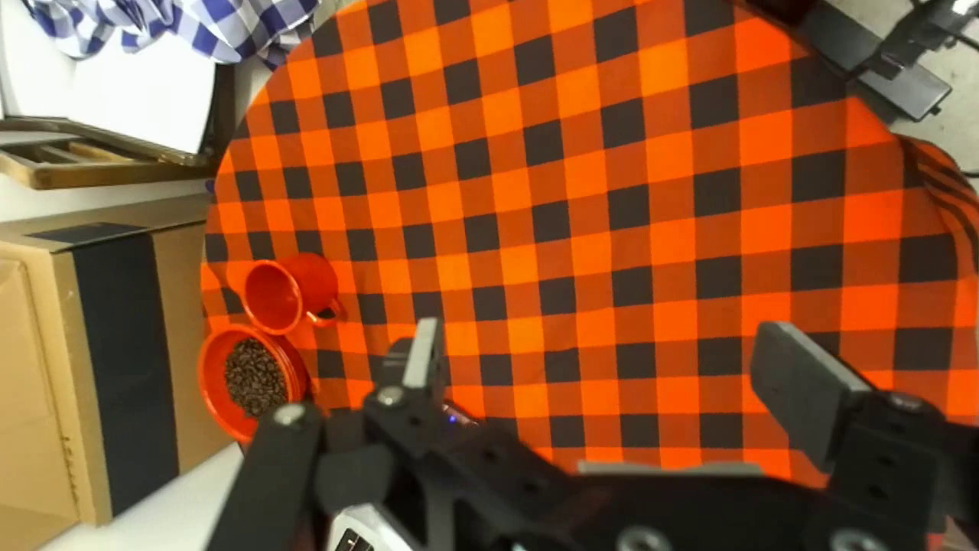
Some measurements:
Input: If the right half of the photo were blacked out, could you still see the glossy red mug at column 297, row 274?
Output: Yes.
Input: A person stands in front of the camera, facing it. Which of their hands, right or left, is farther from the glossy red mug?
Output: Left.
